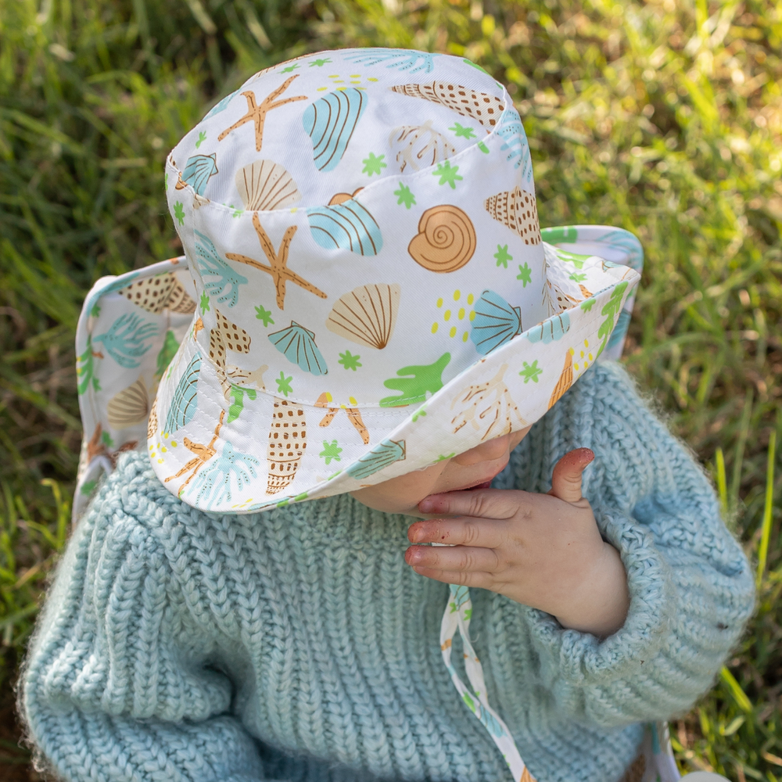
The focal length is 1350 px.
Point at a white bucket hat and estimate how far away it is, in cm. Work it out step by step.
Location: (348, 288)
Edge pixels: (86, 421), (532, 190)
Size in pixels = √((532 − 86)² + (421 − 190)²) = 502 px
Physical size ≈ 23.0 cm
Distance = focal length × physical size / size in pixels = 1350 × 23.0 / 502 = 61.9 cm
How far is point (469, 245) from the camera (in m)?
0.60
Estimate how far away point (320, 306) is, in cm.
60.6
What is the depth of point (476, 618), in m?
0.79
